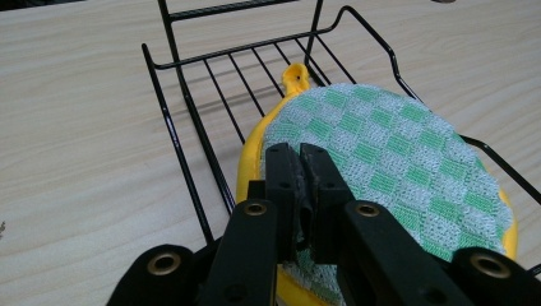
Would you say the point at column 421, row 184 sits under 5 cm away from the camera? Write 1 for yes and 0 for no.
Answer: 0
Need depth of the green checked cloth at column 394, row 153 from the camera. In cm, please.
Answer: around 12.1 cm
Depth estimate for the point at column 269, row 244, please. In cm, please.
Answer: around 5.9 cm
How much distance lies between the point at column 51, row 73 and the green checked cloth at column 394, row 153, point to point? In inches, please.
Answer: around 10.0 in
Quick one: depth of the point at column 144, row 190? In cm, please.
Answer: around 17.2 cm
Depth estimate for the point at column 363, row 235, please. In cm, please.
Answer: around 6.2 cm
